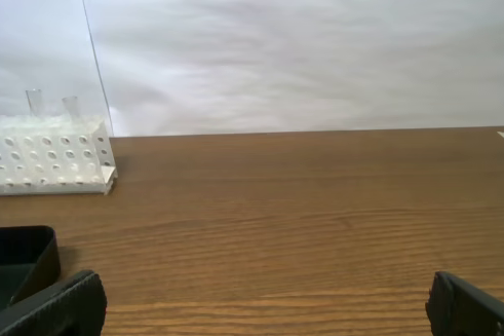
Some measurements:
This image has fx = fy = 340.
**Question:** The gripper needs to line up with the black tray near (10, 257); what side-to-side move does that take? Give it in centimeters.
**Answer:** 26.5 centimeters to the left.

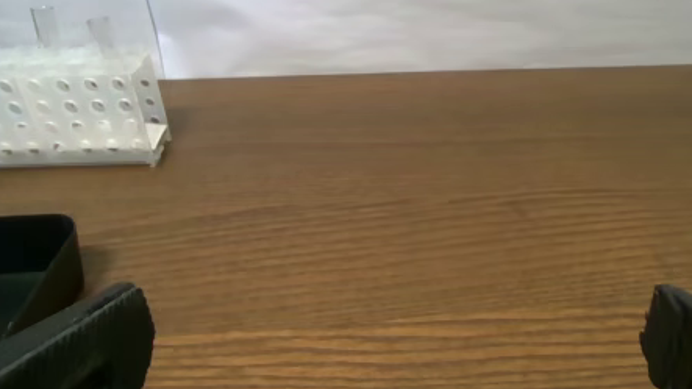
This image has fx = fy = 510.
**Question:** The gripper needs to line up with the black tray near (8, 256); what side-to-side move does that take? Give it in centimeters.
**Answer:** 26.4 centimeters to the left.

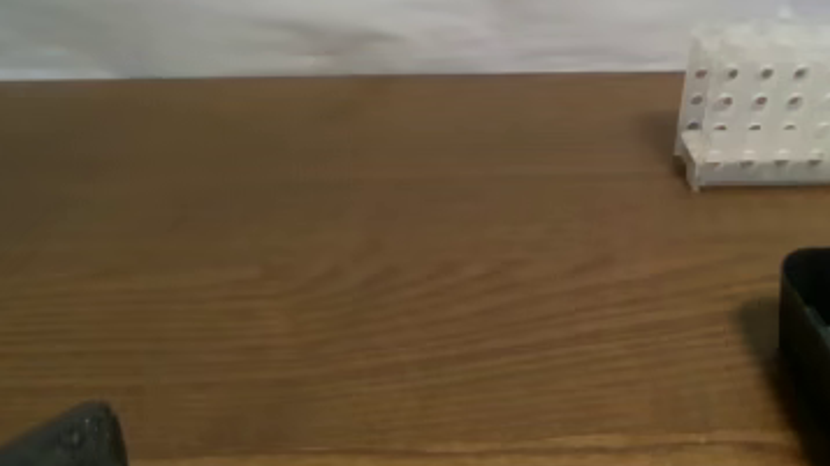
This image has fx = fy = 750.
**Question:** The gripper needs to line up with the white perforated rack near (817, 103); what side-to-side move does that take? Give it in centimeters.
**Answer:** 19.2 centimeters to the right.

